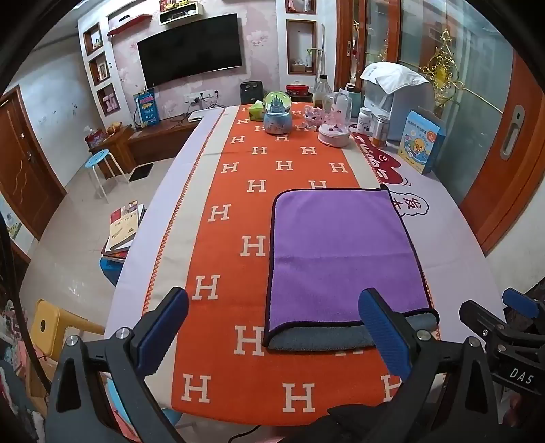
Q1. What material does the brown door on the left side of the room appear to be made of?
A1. It appears to be wood.

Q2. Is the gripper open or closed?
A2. The gripper is open.

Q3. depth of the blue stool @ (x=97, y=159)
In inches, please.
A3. 56.8in.

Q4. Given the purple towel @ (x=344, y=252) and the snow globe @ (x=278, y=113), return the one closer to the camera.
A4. The purple towel.

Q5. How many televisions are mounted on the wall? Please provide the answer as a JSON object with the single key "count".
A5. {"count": 1}

